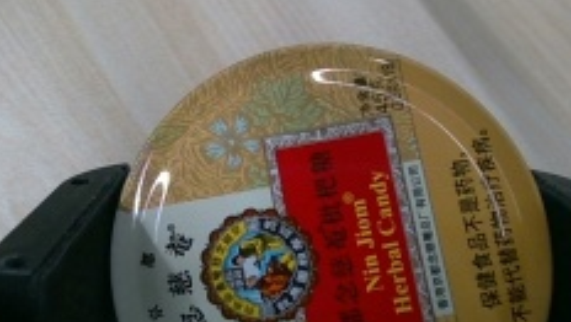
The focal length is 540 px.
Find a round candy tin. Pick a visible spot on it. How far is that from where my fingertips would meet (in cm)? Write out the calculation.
Where the fingertips would meet: pixel (309, 198), depth ≈ 11.2 cm
Round candy tin: pixel (331, 251), depth ≈ 7.9 cm
Ahead = object depth - fingertip depth = 7.9 - 11.2 = -3.3 cm
Right of the fingertips ≈ 0.1 cm
Down from the fingertips ≈ 0.6 cm
Straight-line distance = √(ahead² + right² + down²) = √((-3.3)² + 0.1² + 0.6²) = 3.4 cm
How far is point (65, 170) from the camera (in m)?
0.139
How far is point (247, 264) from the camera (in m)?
0.079
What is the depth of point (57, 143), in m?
0.141
